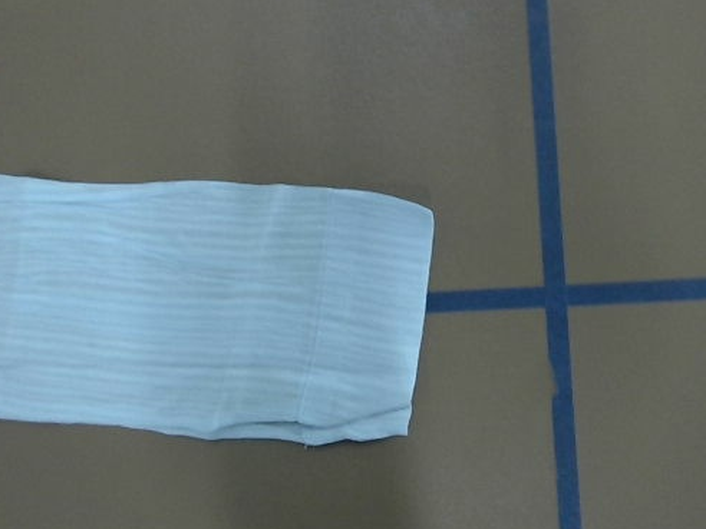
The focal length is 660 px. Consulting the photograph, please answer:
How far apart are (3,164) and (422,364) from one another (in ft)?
0.757

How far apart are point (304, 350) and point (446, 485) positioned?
91 mm

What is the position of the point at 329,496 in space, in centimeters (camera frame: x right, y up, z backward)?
(-1.1, -11.0, -31.9)

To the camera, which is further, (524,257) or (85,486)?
(85,486)

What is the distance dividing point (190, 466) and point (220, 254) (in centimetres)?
10.3

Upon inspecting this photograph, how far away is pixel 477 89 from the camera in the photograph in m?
0.312

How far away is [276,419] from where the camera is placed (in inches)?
12.48

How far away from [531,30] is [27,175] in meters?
0.257

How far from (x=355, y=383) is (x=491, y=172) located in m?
0.118

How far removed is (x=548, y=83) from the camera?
30.8 cm

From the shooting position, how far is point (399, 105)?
0.315m

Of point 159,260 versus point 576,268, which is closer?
point 576,268

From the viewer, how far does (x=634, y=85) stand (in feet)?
0.997

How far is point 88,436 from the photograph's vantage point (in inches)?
13.02

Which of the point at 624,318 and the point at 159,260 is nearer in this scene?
the point at 624,318

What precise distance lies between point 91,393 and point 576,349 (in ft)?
0.762

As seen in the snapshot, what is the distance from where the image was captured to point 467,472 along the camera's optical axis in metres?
0.312

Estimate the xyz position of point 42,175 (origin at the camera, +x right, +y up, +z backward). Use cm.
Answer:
(-15.5, 4.5, -33.4)

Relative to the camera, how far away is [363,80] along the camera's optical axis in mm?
317

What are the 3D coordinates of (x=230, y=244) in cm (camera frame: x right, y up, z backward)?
(-5.9, 1.0, -32.3)

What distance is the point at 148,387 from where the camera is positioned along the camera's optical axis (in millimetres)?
326
